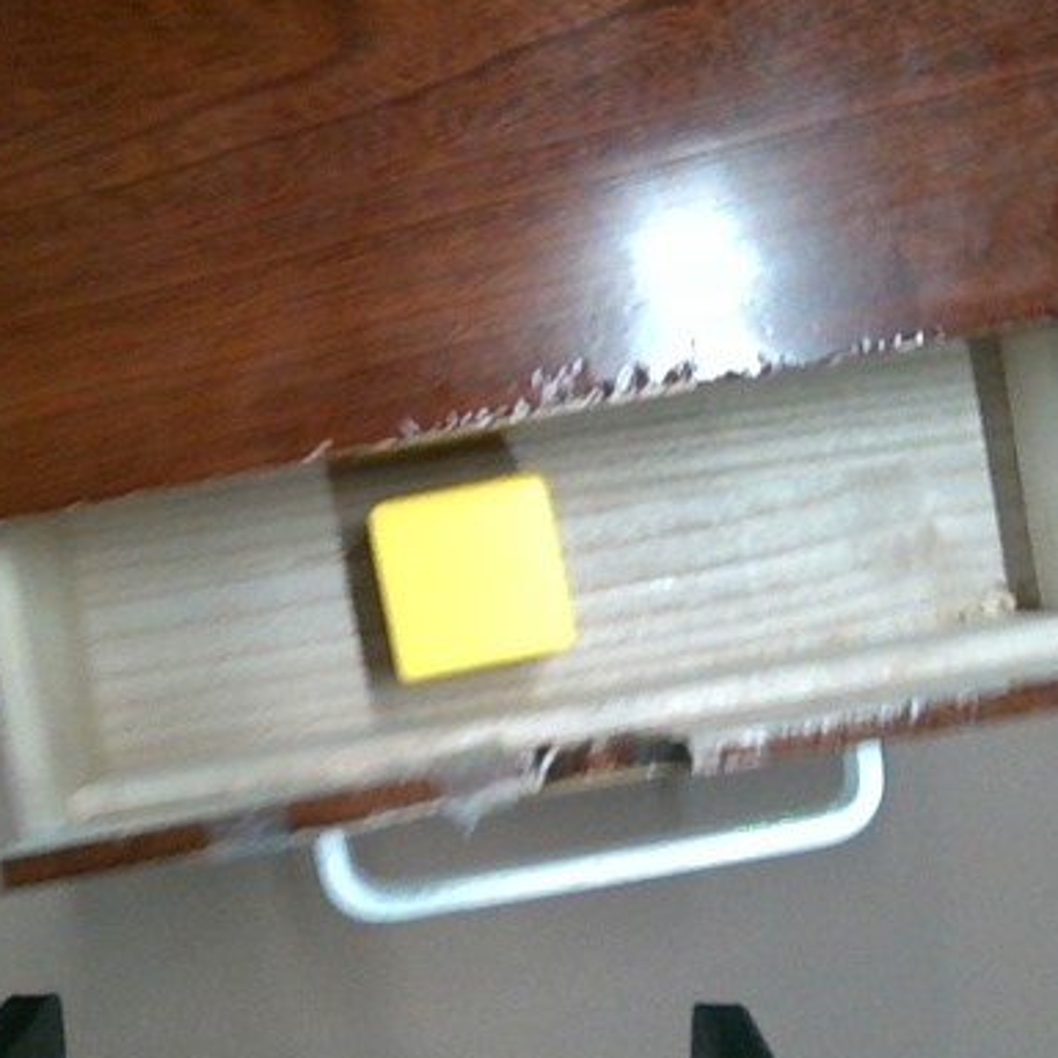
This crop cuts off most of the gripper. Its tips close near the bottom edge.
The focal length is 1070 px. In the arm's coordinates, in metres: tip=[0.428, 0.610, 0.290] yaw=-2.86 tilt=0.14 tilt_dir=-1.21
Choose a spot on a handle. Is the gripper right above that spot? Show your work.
Handle: at (370, 899)
Spot straight below the gripper: (435, 792)
Offset right in the image: about -0.016 m
Offset up in the image: about -0.013 m
Image right, in the arm's axes = (cos(yaw), sin(yaw)) = (cos(-2.86), sin(-2.86)) = (-0.961, -0.278)
Image up, in the arm's axes = (-sin(yaw), cos(yaw)) = (0.278, -0.961)
Move = offset right * image right + offset up * image up = -0.016 * (-0.961, -0.278) + (-0.013) * (0.278, -0.961) = (0.012, 0.017) m
Goal = tip + move = (0.428, 0.610) + (0.012, 0.017) = (0.440, 0.627) m
Length of the move = sqrt(0.012^2 + 0.017^2) = 0.021 m
Lined up (within 0.02 m)? 0.021 >= 0.02, so no
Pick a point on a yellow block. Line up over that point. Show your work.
Yellow block: at (467, 555)
Spot straight below the gripper: (435, 792)
Offset right in the image: about 0.013 m
Offset up in the image: about 0.085 m
Image right, in the arm's axes = (cos(yaw), sin(yaw)) = (cos(-2.86), sin(-2.86)) = (-0.961, -0.278)
Image up, in the arm's axes = (-sin(yaw), cos(yaw)) = (0.278, -0.961)
Move = offset right * image right + offset up * image up = 0.013 * (-0.961, -0.278) + 0.085 * (0.278, -0.961) = (0.011, -0.085) m
Goal = tip + move = (0.428, 0.610) + (0.011, -0.085) = (0.439, 0.525) m
Length of the move = sqrt(0.011^2 + (-0.085)^2) = 0.086 m
Lined up to begin with (within 0.02 m)? 0.086 >= 0.02, so no
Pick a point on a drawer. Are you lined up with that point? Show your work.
Drawer: at (907, 538)
Spot straight below the gripper: (435, 792)
Offset right in the image: about 0.154 m
Offset up in the image: about 0.094 m
Image right, in the arm's axes = (cos(yaw), sin(yaw)) = (cos(-2.86), sin(-2.86)) = (-0.961, -0.278)
Image up, in the arm's axes = (-sin(yaw), cos(yaw)) = (0.278, -0.961)
Move = offset right * image right + offset up * image up = 0.154 * (-0.961, -0.278) + 0.094 * (0.278, -0.961) = (-0.122, -0.133) m
Goal = tip + move = (0.428, 0.610) + (-0.122, -0.133) = (0.306, 0.477) m
Length of the move = sqrt((-0.122)^2 + (-0.133)^2) = 0.180 m
Lined up (within 0.02 m)? 0.180 >= 0.02, so no
